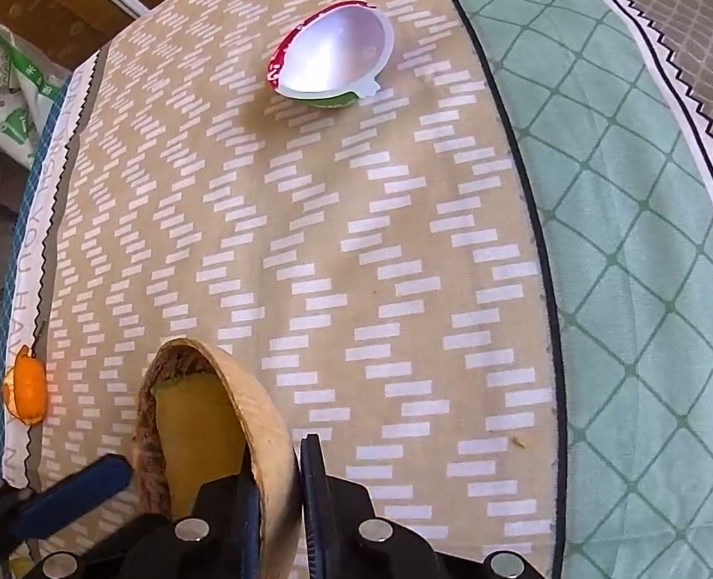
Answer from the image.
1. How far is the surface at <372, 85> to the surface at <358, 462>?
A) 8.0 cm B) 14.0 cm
B) 14.0 cm
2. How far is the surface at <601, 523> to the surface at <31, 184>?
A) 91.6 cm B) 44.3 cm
B) 44.3 cm
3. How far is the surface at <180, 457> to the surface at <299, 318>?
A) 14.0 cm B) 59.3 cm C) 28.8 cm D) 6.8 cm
D) 6.8 cm
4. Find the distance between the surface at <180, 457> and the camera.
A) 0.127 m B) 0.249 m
A) 0.127 m
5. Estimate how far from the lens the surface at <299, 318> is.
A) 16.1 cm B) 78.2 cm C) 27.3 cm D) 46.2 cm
A) 16.1 cm
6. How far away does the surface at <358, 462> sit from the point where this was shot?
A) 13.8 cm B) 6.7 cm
A) 13.8 cm
